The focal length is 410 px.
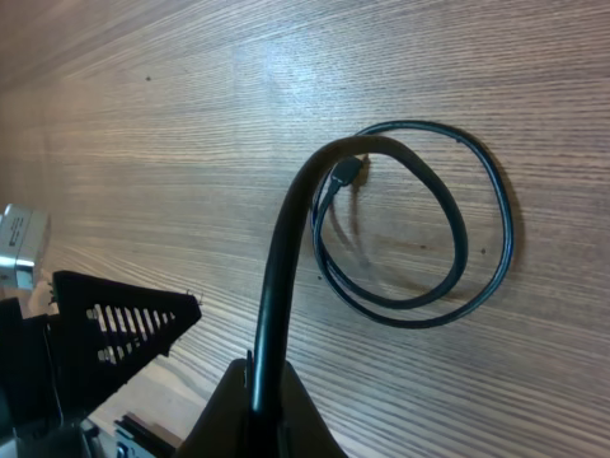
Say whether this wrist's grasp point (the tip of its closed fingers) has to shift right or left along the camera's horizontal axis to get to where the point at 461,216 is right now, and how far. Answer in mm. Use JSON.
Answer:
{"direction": "right", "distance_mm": 108}

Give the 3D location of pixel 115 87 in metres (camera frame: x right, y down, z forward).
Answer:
(-0.213, -0.159, 0.441)

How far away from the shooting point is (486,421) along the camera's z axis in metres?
0.285

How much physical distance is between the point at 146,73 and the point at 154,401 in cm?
39.3

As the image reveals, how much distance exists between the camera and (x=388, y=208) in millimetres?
295

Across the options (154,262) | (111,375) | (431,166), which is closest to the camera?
(111,375)

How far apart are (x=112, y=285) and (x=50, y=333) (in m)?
0.036

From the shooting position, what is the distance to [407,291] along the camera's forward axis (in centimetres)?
29.8

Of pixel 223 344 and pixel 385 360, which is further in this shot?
pixel 223 344

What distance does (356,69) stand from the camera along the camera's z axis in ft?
0.951

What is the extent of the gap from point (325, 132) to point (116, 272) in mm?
344

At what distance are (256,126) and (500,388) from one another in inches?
10.22

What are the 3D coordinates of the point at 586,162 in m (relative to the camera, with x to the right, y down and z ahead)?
(0.148, -0.035, 0.232)

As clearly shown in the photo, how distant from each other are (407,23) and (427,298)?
0.587ft

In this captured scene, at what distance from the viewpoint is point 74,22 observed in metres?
0.464

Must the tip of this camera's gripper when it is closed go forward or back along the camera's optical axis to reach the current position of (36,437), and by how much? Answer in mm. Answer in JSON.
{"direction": "forward", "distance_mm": 82}

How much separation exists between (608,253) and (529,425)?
0.385 ft

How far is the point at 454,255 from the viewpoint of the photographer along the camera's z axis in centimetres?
27.7

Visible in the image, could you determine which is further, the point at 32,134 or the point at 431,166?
the point at 32,134

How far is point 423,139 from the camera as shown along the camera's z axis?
0.274m

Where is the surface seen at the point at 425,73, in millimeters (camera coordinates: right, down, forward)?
(75, -98, 267)

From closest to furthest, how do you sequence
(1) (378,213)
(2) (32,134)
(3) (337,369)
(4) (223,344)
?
(1) (378,213) < (3) (337,369) < (4) (223,344) < (2) (32,134)

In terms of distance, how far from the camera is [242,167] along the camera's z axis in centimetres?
35.9

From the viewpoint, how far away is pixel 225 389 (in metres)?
0.074

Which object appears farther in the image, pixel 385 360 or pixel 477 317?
pixel 385 360

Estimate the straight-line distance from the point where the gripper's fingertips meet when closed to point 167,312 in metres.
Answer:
0.145

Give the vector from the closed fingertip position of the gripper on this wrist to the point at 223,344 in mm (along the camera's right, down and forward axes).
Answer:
(-74, 82, 319)
